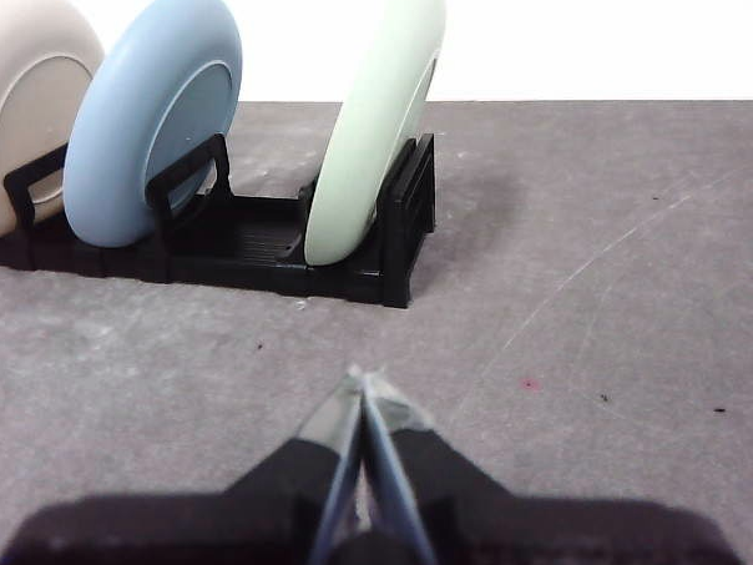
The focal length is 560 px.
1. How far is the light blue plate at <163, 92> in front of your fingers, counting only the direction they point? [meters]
Roughly 0.240 m.
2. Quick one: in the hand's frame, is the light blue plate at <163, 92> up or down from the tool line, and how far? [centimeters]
It's 5.3 cm up.
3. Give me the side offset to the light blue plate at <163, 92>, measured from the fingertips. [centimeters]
Approximately 11.9 cm to the left.
